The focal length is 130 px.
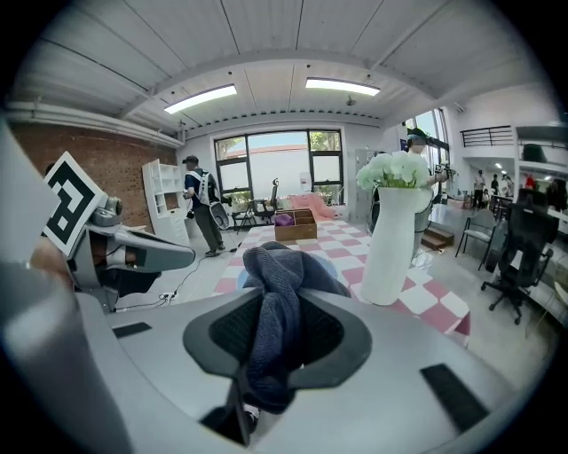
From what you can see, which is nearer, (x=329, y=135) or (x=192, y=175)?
(x=192, y=175)

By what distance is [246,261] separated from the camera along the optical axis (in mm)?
108

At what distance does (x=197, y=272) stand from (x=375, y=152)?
440.4 cm

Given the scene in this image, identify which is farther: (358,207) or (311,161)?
(311,161)

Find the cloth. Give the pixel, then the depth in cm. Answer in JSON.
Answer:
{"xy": [275, 301], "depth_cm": 7.9}

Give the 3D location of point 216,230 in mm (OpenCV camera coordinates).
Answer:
(-1161, 109, 2264)

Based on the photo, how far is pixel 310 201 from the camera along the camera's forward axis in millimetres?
2543

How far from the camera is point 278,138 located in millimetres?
3260

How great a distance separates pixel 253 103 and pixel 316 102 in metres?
1.379

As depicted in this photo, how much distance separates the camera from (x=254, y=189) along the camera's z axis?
11.661 ft

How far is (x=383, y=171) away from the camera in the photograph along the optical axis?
0.171 m

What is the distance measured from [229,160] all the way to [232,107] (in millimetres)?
1392

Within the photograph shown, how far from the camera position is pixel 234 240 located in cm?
285.8

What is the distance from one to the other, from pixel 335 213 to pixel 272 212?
1.351 metres

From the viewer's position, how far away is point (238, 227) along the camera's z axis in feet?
11.311

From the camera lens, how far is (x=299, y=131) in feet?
10.537

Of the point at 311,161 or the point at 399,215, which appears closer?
the point at 399,215

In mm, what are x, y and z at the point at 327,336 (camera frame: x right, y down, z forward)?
(27, 67, 64)
